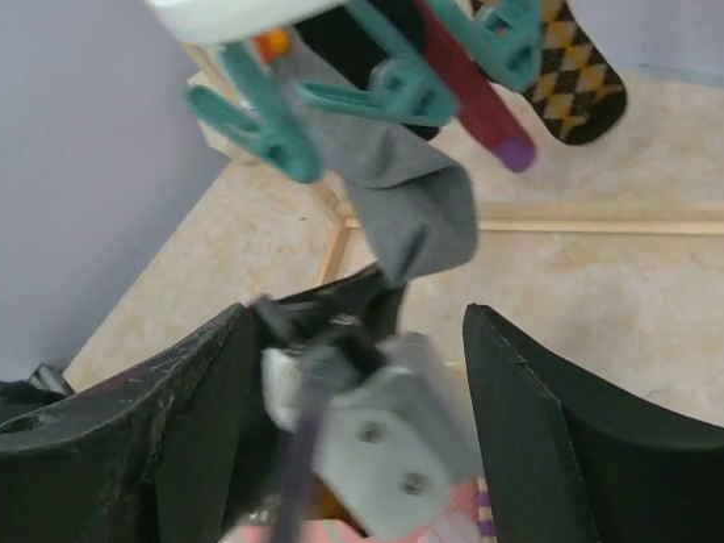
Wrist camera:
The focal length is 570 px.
Along the gripper's pointing direction, would the grey sock near (418, 207) lie beyond a 300 millimeters advance? True or false?
Answer: False.
Gripper needs to go left or right to reach the grey sock near (418, 207)?
Answer: right
